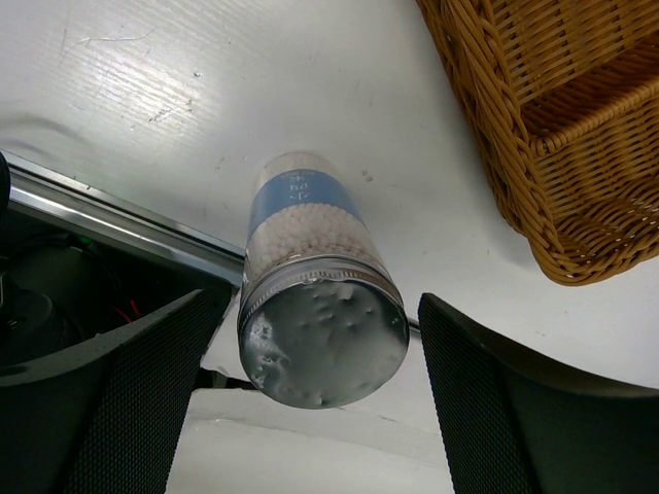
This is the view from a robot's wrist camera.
Side offset from my fingertips to the blue label? Left by 1.1cm.
How far ahead of the fingertips is the blue label, measured along the gripper's pointing direction? 6.2cm.
Which way is the wicker tray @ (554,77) from the fingertips, left or right, and how far? Right by 13.9cm.
How far forward, along the gripper's axis, is the wicker tray from the tips of the jaws? 15.1cm.
